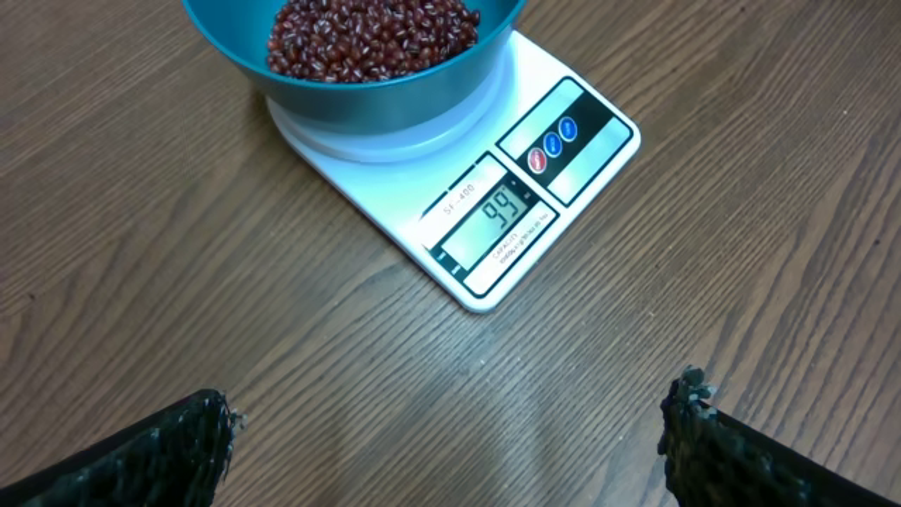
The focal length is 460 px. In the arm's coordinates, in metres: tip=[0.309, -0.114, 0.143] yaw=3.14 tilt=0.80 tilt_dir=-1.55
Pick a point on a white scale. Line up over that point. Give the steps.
White scale: pixel (473, 183)
Spot straight below the gripper: (457, 417)
Offset right in the image ~ 0.009 m
Offset up in the image ~ 0.125 m
Image right, in the arm's axes = (cos(yaw), sin(yaw)) = (cos(3.14), sin(3.14)) = (-1.000, 0.002)
Image up, in the arm's axes = (-sin(yaw), cos(yaw)) = (-0.002, -1.000)
Move = offset right * image right + offset up * image up = 0.009 * (-1.000, 0.002) + 0.125 * (-0.002, -1.000) = (-0.009, -0.125) m
Target = tip + move = (0.309, -0.114) + (-0.009, -0.125) = (0.300, -0.239) m
Length of the move = sqrt((-0.009)**2 + (-0.125)**2) = 0.125 m
Already lined up (within 0.02 m)? 0.125 >= 0.02, so no
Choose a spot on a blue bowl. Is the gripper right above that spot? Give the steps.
Blue bowl: pixel (368, 107)
Spot straight below the gripper: (457, 417)
Offset right in the image ~ -0.039 m
Offset up in the image ~ 0.127 m
Image right, in the arm's axes = (cos(yaw), sin(yaw)) = (cos(3.14), sin(3.14)) = (-1.000, 0.002)
Image up, in the arm's axes = (-sin(yaw), cos(yaw)) = (-0.002, -1.000)
Move = offset right * image right + offset up * image up = -0.039 * (-1.000, 0.002) + 0.127 * (-0.002, -1.000) = (0.039, -0.127) m
Target = tip + move = (0.309, -0.114) + (0.039, -0.127) = (0.348, -0.241) m
Length of the move = sqrt(0.039**2 + (-0.127)**2) = 0.133 m
Lined up (within 0.02 m)? 0.133 >= 0.02, so no
